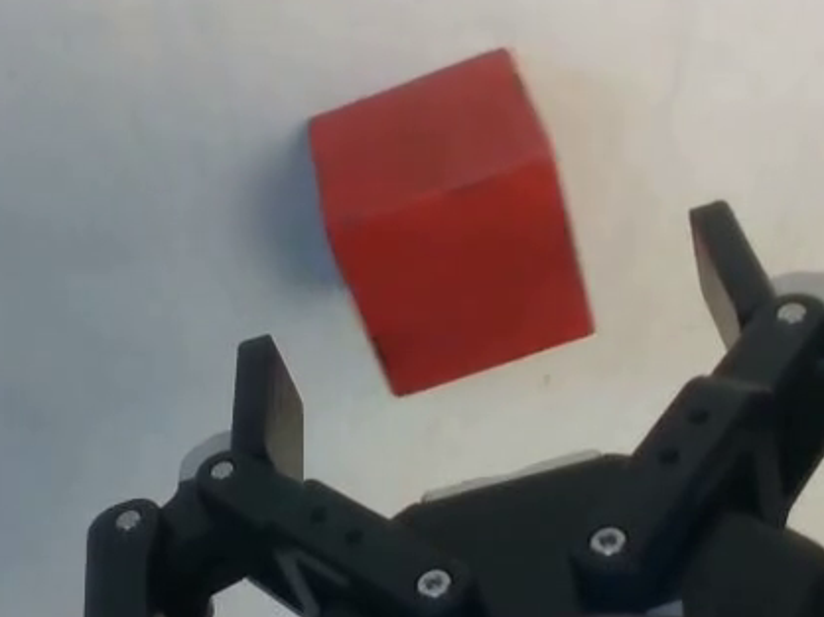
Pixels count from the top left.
The cube at pixel x=452, y=217 measures 1.9 inches across.
The camera is separated from the cube at pixel x=452, y=217 by 9.7 inches.
